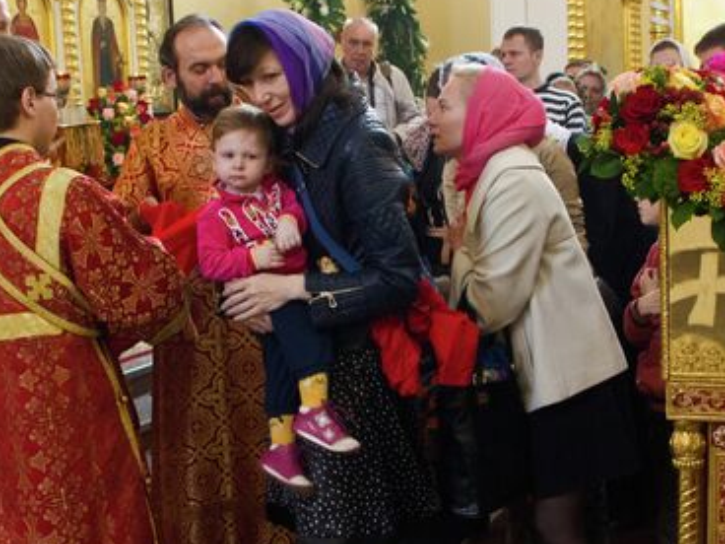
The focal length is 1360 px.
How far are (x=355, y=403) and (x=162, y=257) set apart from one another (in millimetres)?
589

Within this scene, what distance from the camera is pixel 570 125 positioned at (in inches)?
239

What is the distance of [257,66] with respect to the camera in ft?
10.6

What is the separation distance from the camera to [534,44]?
6.20 metres

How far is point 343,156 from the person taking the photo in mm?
3248

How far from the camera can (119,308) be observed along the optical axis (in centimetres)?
323

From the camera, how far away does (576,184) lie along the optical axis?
477cm

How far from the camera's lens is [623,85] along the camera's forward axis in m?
2.97

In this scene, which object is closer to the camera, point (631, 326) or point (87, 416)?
point (87, 416)

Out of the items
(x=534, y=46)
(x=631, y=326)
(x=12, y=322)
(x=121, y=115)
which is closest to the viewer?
(x=12, y=322)

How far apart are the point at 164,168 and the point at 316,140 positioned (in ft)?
3.93

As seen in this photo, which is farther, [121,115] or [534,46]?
[121,115]

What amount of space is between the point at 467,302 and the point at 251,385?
0.94 m

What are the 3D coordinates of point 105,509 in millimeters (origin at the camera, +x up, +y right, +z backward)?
(-575, -623, -3278)

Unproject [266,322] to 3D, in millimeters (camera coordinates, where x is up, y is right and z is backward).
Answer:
(-121, -230, -3272)

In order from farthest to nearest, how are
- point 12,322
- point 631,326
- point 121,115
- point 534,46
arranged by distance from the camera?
point 121,115
point 534,46
point 631,326
point 12,322

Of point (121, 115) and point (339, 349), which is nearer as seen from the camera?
point (339, 349)

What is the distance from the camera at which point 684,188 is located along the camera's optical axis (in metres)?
2.82

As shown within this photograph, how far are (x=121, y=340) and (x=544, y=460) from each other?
1170 millimetres

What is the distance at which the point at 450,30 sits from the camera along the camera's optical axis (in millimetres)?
14425

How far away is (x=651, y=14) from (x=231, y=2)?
3786mm

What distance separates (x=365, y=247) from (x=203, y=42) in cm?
126

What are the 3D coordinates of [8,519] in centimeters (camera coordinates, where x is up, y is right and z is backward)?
(-59, -85, -323)
